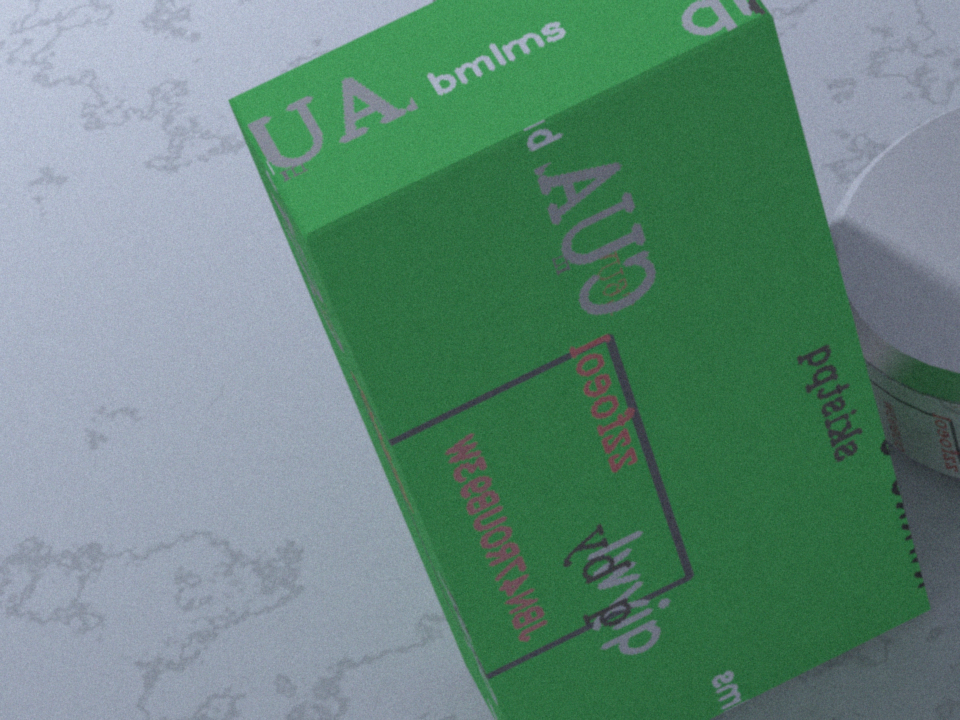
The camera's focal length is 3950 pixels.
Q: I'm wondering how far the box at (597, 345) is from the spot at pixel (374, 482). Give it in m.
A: 0.154 meters.
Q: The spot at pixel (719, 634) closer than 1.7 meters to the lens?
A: Yes.
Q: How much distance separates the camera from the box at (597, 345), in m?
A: 0.696 meters.
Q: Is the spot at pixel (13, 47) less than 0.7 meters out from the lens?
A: No.
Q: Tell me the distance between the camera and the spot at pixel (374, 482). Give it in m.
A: 0.841 meters.
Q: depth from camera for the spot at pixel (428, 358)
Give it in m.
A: 0.682 meters.
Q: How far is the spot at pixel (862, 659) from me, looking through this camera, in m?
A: 0.781 meters.
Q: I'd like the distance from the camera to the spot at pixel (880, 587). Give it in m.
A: 0.772 meters.
